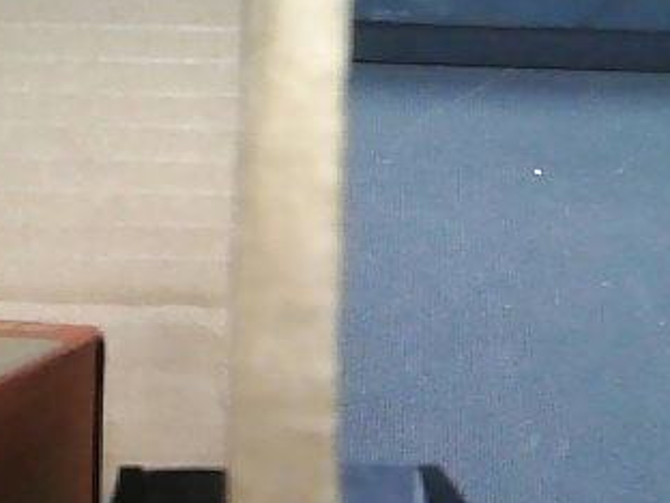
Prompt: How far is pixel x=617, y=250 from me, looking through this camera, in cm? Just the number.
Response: 63.5

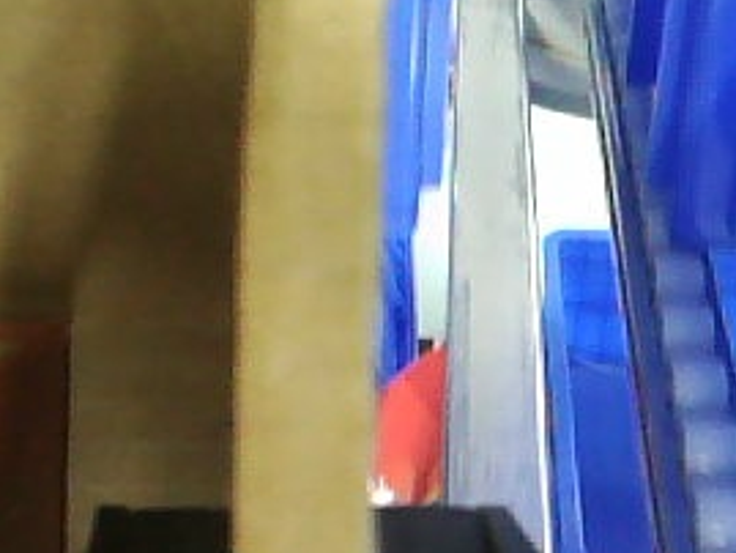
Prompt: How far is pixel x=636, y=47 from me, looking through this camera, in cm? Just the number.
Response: 71.6

